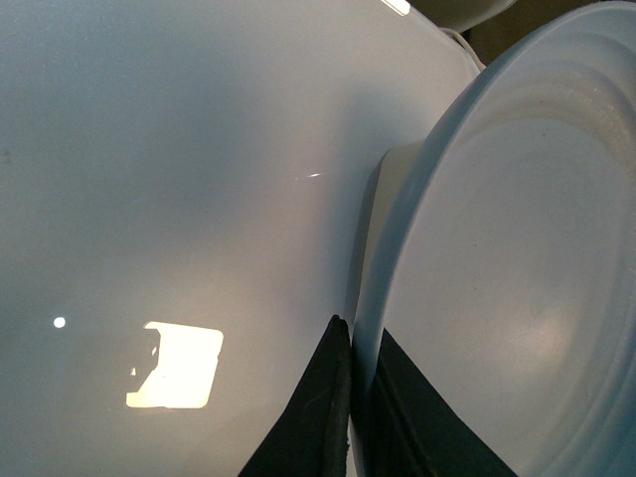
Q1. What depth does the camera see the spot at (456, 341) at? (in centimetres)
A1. Around 13.1 centimetres.

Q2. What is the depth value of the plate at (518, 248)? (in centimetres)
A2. Its depth is about 14.4 centimetres.

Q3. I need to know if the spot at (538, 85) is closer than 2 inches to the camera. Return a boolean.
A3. False

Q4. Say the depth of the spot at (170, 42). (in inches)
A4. Approximately 14.1 inches.

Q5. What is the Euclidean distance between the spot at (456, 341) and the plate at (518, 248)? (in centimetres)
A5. 4.2 centimetres or so.

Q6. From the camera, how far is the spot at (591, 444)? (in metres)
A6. It's roughly 0.180 metres from the lens.

